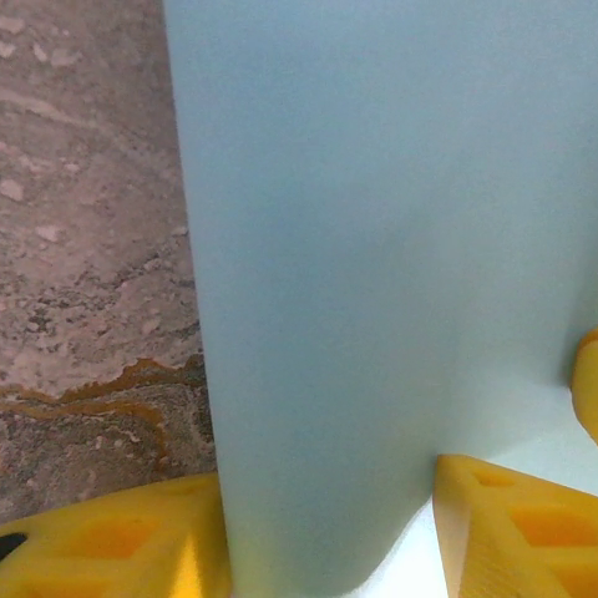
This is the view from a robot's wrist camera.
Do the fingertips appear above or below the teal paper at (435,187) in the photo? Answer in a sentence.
The fingertips appear below the teal paper at (435,187) in the photo.
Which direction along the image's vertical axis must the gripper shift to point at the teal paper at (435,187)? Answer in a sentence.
To point right at the teal paper, the image-frame shift for the gripper is up.
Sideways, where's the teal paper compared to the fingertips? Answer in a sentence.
Centering the tool tip on the teal paper calls for a sideways translation of 1.5 centimetres to the right.
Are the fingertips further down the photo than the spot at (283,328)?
Yes.
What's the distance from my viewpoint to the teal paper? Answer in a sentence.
The distance between the camera and the teal paper comes out to 7.3 centimetres.
